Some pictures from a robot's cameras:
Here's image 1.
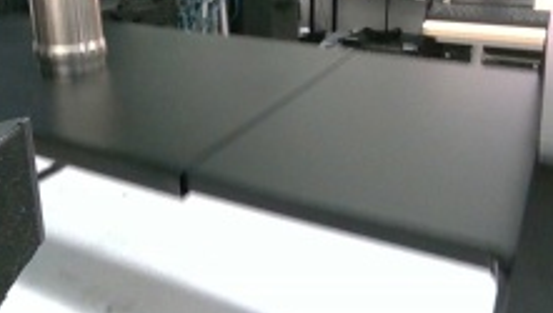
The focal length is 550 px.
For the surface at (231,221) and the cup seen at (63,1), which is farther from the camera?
The surface at (231,221)
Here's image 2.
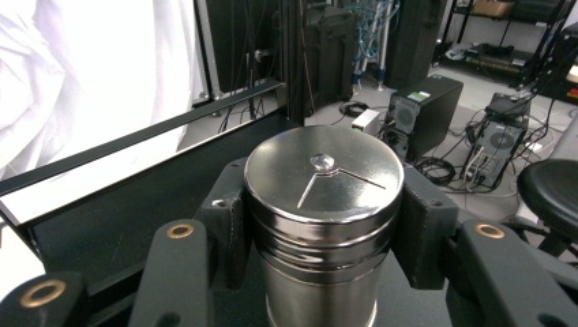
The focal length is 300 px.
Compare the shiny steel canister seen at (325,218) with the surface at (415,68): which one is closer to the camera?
The shiny steel canister seen at (325,218)
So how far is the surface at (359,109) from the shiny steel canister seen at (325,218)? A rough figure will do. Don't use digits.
Eighty inches
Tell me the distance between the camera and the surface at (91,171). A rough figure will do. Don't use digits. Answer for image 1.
Nine inches
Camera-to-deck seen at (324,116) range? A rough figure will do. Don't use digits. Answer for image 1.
Ten inches
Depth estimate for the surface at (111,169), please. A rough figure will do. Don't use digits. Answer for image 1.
Eight inches
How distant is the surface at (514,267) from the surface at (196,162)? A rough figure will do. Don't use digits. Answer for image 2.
Eight inches
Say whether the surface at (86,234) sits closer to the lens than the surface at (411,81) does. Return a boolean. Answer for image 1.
False
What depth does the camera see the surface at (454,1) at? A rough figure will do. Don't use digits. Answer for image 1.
Fifty-nine inches
